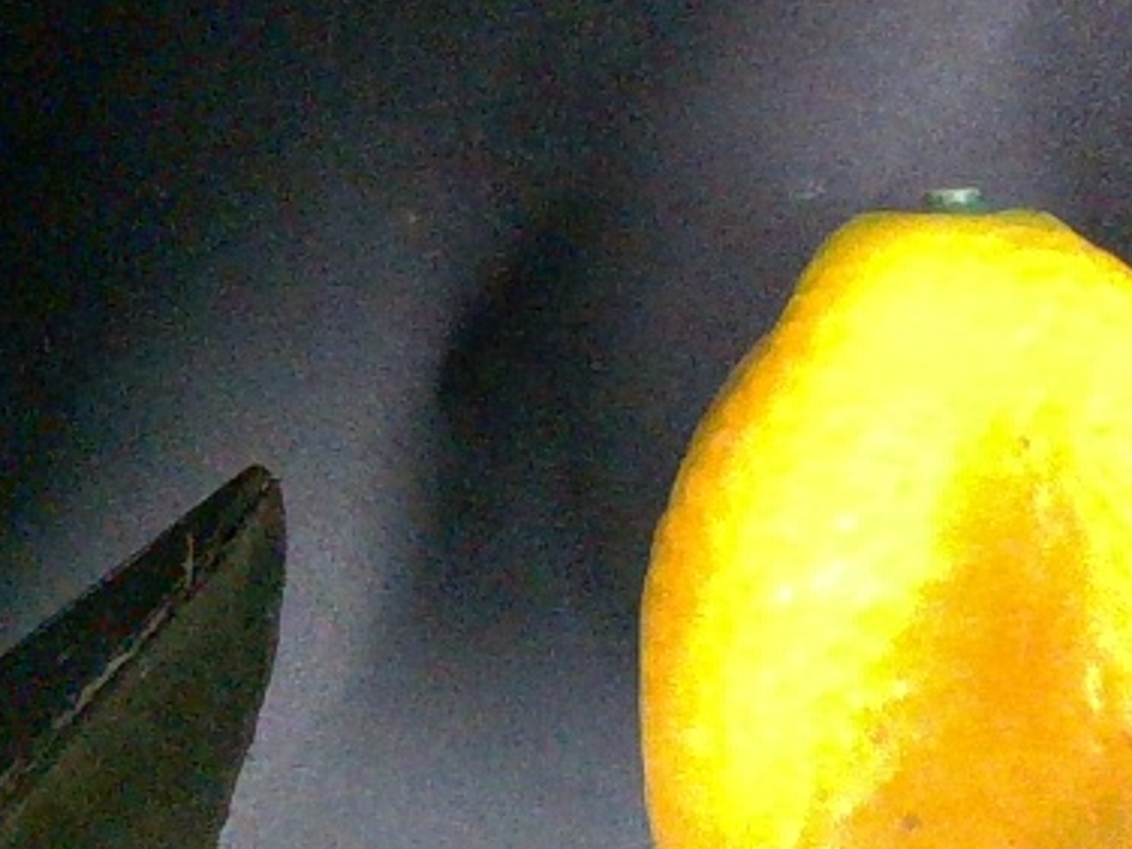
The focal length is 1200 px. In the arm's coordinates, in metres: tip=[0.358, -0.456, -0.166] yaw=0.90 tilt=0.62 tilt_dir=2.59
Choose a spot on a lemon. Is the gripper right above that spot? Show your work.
Lemon: at (1010, 603)
Where the gripper would land: (772, 521)
Gap right in the picture ≈ 0.015 m
Gap up in the picture ≈ -0.002 m
Picture right, in the arm's axes = (cos(yaw), sin(yaw)) = (cos(0.90), sin(0.90)) = (0.622, 0.783)
Picture up, in the arm's axes = (-sin(yaw), cos(yaw)) = (-0.783, 0.622)
Move = gap right * picture right + gap up * picture up = 0.015 * (0.622, 0.783) + (-0.002) * (-0.783, 0.622) = (0.011, 0.011) m
Goal = tip + move = (0.358, -0.456) + (0.011, 0.011) = (0.369, -0.445) m
Distance to move = sqrt(0.011^2 + 0.011^2) = 0.016 m
Lined up (within 0.02 m)? 0.016 < 0.02, so yes
